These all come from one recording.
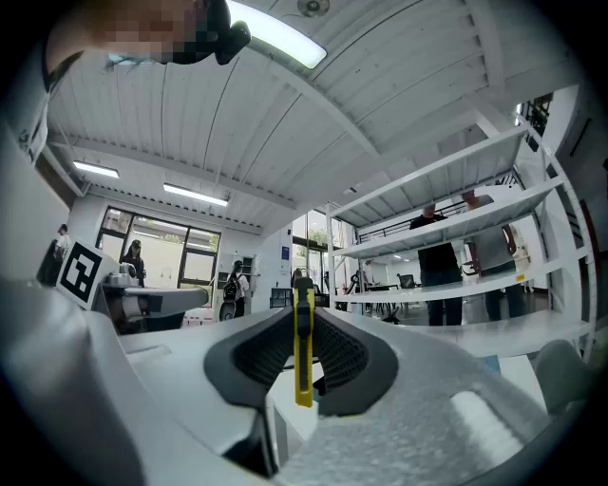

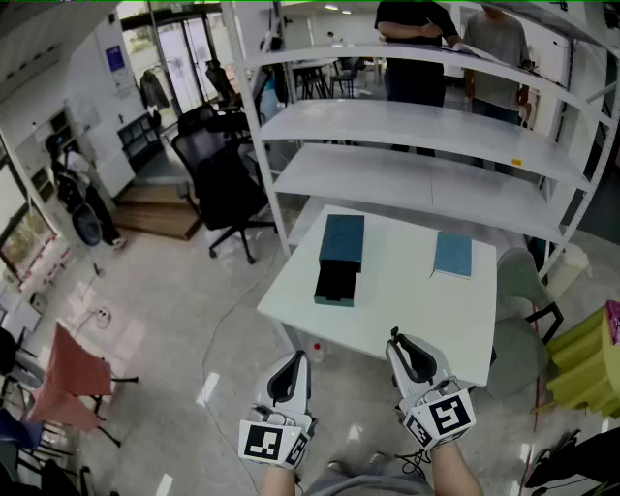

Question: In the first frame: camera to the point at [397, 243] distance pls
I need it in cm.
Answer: Somewhere near 107 cm.

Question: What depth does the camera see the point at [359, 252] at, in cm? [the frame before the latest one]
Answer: 133 cm from the camera.

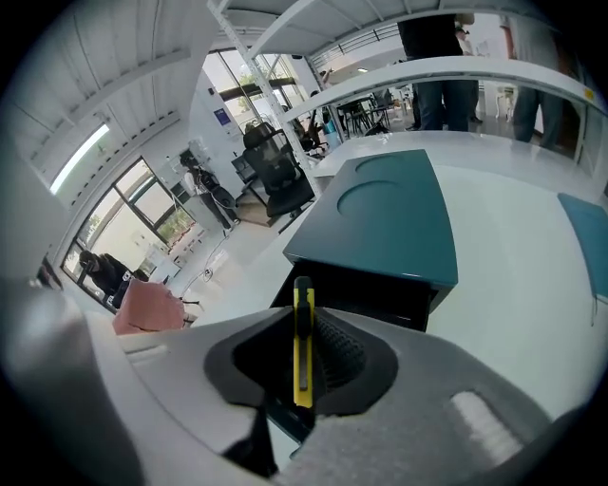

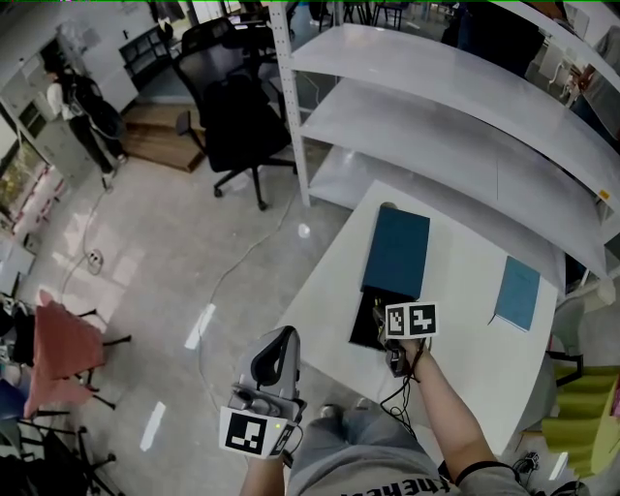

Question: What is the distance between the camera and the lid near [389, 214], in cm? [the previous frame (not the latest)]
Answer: Around 13 cm.

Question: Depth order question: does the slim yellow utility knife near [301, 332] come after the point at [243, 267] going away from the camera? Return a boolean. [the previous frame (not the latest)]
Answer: False

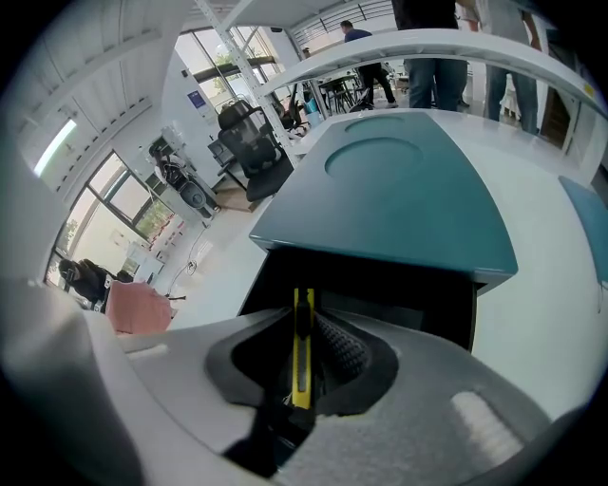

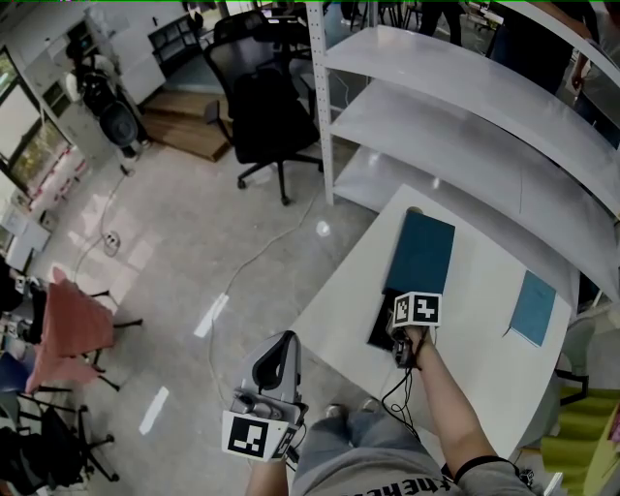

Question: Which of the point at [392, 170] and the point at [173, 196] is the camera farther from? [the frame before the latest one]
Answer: Farther: the point at [173, 196]

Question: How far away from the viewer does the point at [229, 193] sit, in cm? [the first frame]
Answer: About 266 cm from the camera.

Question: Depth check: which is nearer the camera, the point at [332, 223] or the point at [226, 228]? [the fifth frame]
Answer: The point at [332, 223] sits closer.

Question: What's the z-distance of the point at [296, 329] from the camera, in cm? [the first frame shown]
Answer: 10 cm or so.

